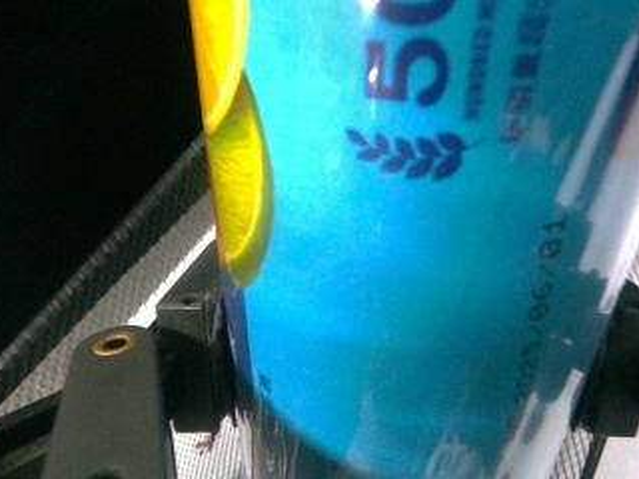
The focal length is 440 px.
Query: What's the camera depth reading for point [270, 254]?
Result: 0.055m
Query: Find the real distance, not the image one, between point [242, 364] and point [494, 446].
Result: 0.040m
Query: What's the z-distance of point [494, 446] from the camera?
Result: 0.061m
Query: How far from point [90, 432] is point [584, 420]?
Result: 0.078m
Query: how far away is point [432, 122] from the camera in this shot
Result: 0.042m
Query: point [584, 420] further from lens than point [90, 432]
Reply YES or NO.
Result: YES
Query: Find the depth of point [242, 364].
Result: 0.070m
